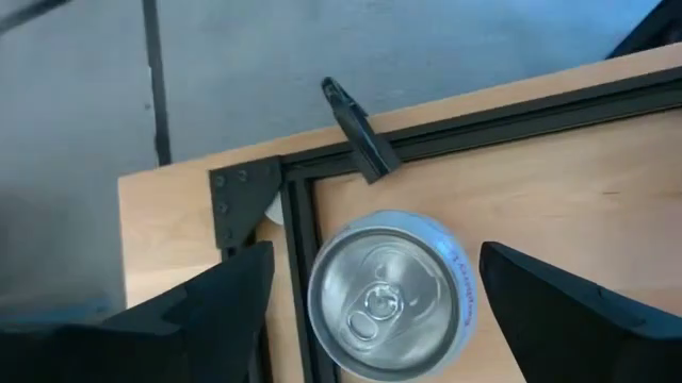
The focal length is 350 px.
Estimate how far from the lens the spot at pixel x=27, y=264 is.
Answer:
approximately 1.425 m
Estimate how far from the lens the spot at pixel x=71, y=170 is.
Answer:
approximately 1.381 m
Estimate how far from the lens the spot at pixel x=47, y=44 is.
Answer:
approximately 1.471 m
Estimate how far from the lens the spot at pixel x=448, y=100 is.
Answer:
approximately 0.231 m
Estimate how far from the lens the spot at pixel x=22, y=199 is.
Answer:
approximately 1.464 m
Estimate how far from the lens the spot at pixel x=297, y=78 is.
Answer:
approximately 1.103 m
